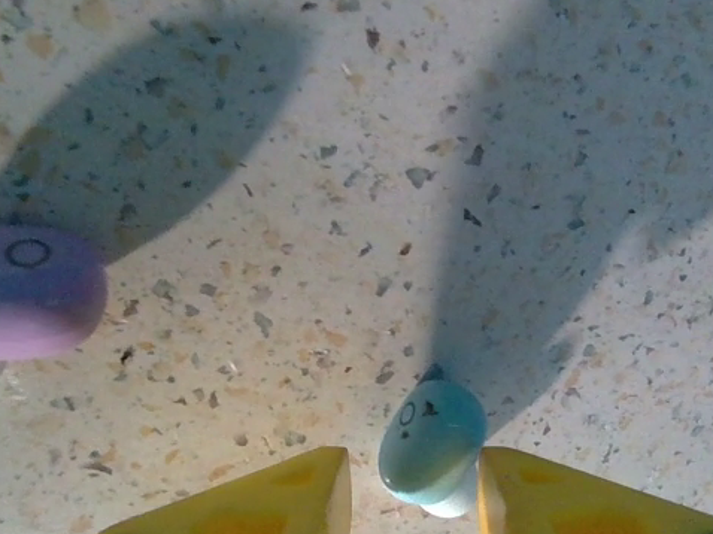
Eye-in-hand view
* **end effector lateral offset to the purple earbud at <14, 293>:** 4.4 cm to the left
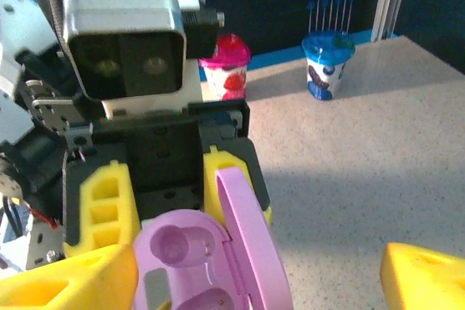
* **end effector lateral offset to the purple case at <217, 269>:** 1.5 cm to the left
